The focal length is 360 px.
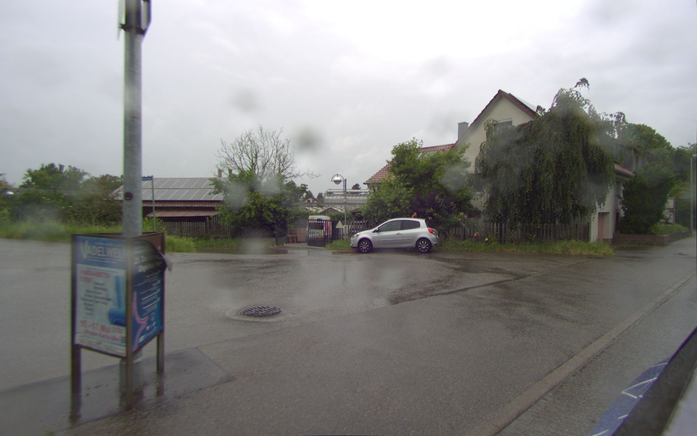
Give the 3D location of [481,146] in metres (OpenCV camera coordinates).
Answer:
(6.95, -3.27, 18.13)

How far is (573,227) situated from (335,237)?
485 inches

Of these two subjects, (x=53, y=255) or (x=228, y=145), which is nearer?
(x=53, y=255)

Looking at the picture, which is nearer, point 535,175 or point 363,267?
point 363,267

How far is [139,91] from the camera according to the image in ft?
9.76

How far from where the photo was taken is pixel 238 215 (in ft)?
66.8

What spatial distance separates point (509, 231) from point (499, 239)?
2.44 ft

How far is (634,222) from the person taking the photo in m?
20.4

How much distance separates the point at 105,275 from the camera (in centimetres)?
773

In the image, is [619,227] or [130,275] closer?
[130,275]

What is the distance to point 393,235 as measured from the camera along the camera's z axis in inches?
618

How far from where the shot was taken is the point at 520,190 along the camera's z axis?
1615 centimetres

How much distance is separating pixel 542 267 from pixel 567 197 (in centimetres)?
648

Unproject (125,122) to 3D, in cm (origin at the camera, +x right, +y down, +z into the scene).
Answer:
(-178, -72, 294)

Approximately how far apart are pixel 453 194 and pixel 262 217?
1026 centimetres

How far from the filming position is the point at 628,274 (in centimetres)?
931

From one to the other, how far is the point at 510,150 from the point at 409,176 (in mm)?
5442

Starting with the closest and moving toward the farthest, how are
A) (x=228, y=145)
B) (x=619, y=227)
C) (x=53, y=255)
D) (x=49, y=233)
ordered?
(x=53, y=255) < (x=49, y=233) < (x=619, y=227) < (x=228, y=145)

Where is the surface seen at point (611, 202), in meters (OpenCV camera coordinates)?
(14.78, -0.59, 19.88)

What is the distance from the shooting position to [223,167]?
30819mm

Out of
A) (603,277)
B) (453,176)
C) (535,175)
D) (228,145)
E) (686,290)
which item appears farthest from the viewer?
(228,145)

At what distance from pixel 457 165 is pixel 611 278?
11147 millimetres

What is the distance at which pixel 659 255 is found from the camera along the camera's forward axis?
565 inches
